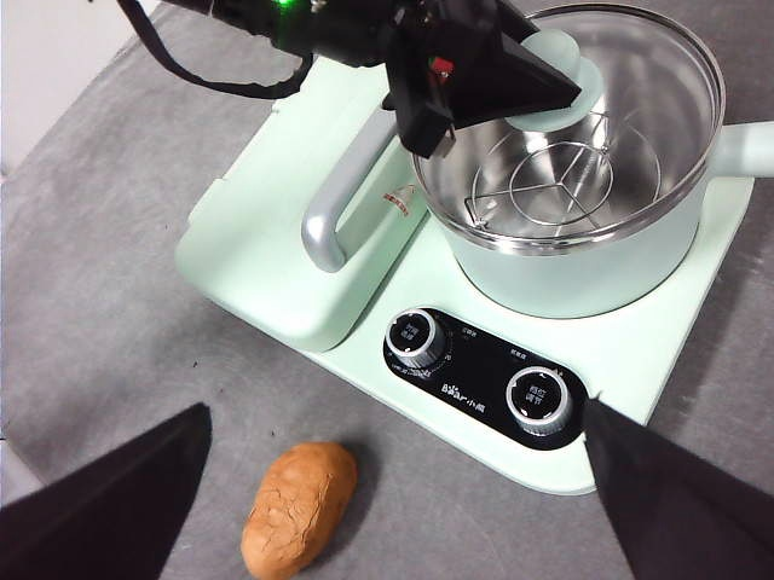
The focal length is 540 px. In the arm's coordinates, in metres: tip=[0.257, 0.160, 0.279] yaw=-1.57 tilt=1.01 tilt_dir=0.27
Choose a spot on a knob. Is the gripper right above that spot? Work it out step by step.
Knob: at (538, 399)
Where the gripper would land: (562, 561)
Offset right in the image ≈ 0.010 m, ignoring height (the point only appears left of the landing spot because of the viewpoint)
Offset up in the image ≈ 0.069 m
Image right, in the arm's axes = (cos(yaw), sin(yaw)) = (cos(-1.57), sin(-1.57)) = (0.001, -1.000)
Image up, in the arm's axes = (-sin(yaw), cos(yaw)) = (1.000, 0.001)
Move = offset right × image right + offset up × image up = 0.010 × (0.001, -1.000) + 0.069 × (1.000, 0.001) = (0.069, -0.010) m
Goal = tip + move = (0.257, 0.160) + (0.069, -0.010) = (0.326, 0.150) m
Length of the move = √(0.069² + (-0.010)²) = 0.070 m
Lined up (within 0.02 m)? 0.070 ≥ 0.02, so no
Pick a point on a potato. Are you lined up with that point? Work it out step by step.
Potato: at (307, 486)
Where the gripper would land: (562, 561)
Offset right in the image ≈ -0.144 m
Offset up in the image ≈ 0.042 m
Image right, in the arm's axes = (cos(yaw), sin(yaw)) = (cos(-1.57), sin(-1.57)) = (0.001, -1.000)
Image up, in the arm's axes = (-sin(yaw), cos(yaw)) = (1.000, 0.001)
Move = offset right × image right + offset up × image up = -0.144 × (0.001, -1.000) + 0.042 × (1.000, 0.001) = (0.042, 0.144) m
Goal = tip + move = (0.257, 0.160) + (0.042, 0.144) = (0.299, 0.304) m
Length of the move = √(0.042² + 0.144²) = 0.150 m
Lined up (within 0.02 m)? 0.150 ≥ 0.02, so no
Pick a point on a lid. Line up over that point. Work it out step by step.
Lid: at (520, 192)
Where the gripper would land: (562, 561)
Offset right in the image ≈ 0.022 m, ignoring height (the point only appears left of the landing spot because of the viewpoint)
Offset up in the image ≈ 0.173 m
Image right, in the arm's axes = (cos(yaw), sin(yaw)) = (cos(-1.57), sin(-1.57)) = (0.001, -1.000)
Image up, in the arm's axes = (-sin(yaw), cos(yaw)) = (1.000, 0.001)
Move = offset right × image right + offset up × image up = 0.022 × (0.001, -1.000) + 0.173 × (1.000, 0.001) = (0.173, -0.022) m
Goal = tip + move = (0.257, 0.160) + (0.173, -0.022) = (0.430, 0.138) m
Length of the move = √(0.173² + (-0.022)²) = 0.174 m
Lined up before the move (within 0.02 m)? 0.174 ≥ 0.02, so no
